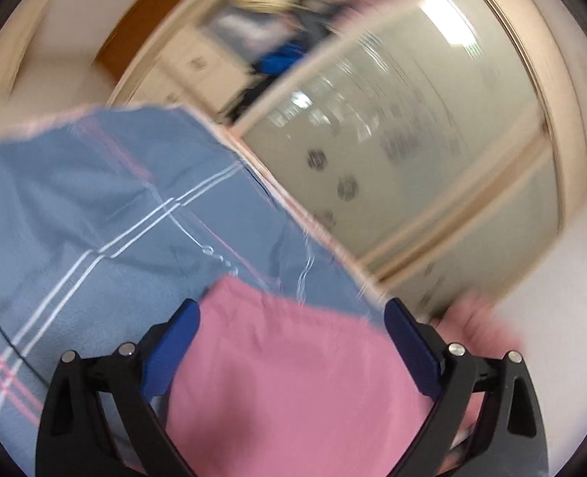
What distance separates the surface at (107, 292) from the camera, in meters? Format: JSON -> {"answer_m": 0.165}
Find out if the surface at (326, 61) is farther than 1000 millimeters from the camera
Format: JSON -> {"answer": false}
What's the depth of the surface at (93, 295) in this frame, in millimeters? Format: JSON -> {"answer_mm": 151}
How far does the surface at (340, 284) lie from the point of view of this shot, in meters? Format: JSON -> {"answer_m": 0.715}
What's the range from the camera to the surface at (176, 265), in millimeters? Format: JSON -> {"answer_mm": 259}
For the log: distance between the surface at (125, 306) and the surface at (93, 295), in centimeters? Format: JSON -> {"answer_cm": 3.4}
